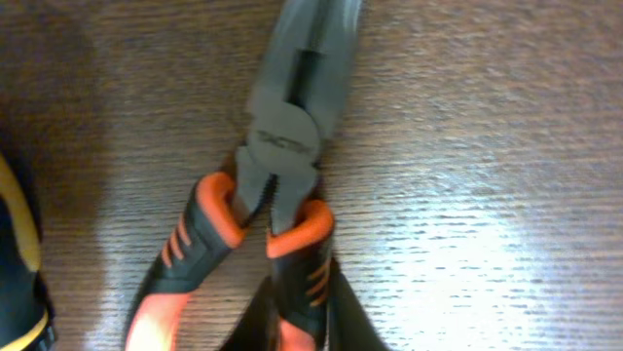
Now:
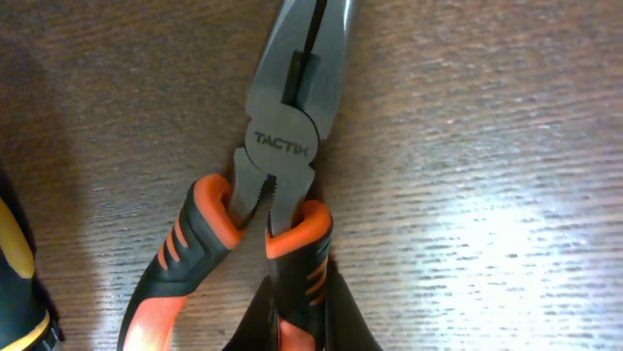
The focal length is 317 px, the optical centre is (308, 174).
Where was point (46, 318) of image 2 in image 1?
[45, 316]
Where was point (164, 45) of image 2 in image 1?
[235, 39]
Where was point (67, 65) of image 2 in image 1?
[121, 46]
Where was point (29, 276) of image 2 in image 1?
[35, 269]
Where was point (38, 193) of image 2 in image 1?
[58, 178]
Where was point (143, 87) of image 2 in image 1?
[203, 79]
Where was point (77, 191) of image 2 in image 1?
[104, 181]
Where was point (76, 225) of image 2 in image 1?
[96, 217]
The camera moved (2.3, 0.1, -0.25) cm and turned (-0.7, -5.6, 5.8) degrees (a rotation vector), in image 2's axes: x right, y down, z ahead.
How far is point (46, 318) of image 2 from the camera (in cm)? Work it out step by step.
In image 1: (45, 316)
Lens distortion: small
Without the rotation = (45, 316) rotated by (0.7, 5.6, -5.8) degrees = (109, 324)
Disparity in x = 109 − 46 = 63 px
Pixels from centre = 109 − 308 = -199 px
Depth = (focal length × move right − pixels from centre × move ahead) / disparity = (317 × 2.3 − (-199) × (-0.25)) / 63 = (729.1 − 49.75) / 63 = 679.35 / 63 = 10.8 cm
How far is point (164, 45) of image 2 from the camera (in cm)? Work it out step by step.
In image 1: (235, 39)
Lens distortion: small
Without the rotation = (235, 39) rotated by (0.7, 5.6, -5.8) degrees = (254, 44)
Disparity in x = 254 − 164 = 90 px
Pixels from centre = 254 − 308 = -54 px
Depth = (focal length × move right − pixels from centre × move ahead) / disparity = (317 × 2.3 − (-54) × (-0.25)) / 90 = (729.1 − 13.5) / 90 = 715.6 / 90 = 8.0 cm
